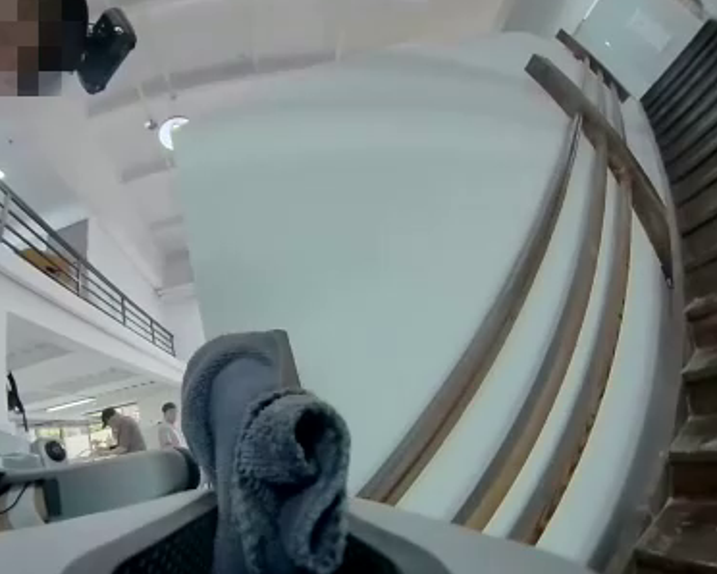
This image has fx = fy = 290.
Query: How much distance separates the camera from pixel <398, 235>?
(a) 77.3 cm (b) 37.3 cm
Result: a
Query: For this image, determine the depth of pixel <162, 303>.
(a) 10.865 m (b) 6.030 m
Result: b
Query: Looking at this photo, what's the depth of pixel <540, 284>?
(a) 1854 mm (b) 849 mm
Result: b
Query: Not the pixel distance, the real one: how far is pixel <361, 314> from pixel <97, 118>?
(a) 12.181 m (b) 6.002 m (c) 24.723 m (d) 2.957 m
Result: b
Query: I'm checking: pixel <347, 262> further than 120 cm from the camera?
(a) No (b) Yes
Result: a
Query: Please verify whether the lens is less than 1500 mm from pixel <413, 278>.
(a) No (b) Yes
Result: b
